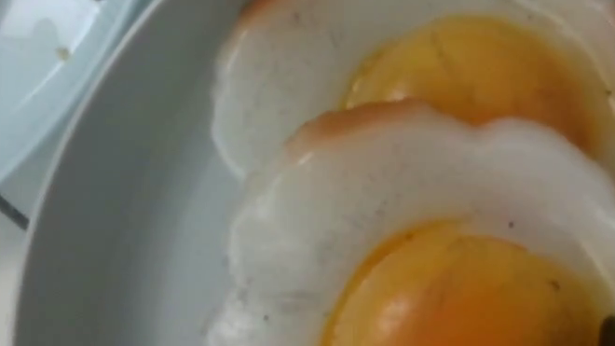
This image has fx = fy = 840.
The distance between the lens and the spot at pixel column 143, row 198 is 15 cm.
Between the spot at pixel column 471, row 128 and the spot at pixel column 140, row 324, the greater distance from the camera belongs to the spot at pixel column 140, row 324.
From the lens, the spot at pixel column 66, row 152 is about 14 cm away.
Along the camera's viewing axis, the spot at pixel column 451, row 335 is 12 cm out.
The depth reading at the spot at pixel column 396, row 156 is 12 cm.
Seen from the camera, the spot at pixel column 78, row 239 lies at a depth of 15 cm.
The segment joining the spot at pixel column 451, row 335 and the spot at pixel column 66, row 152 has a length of 7 cm.
